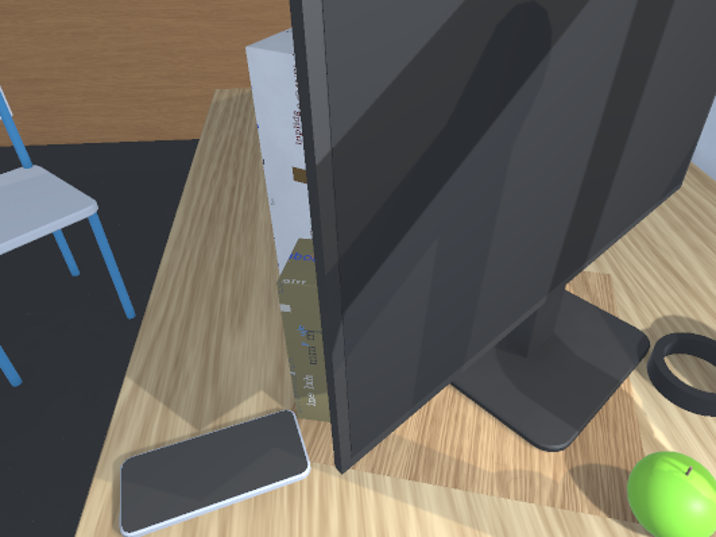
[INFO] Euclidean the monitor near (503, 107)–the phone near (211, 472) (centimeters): 40
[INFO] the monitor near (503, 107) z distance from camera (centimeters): 31
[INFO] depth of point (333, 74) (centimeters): 22
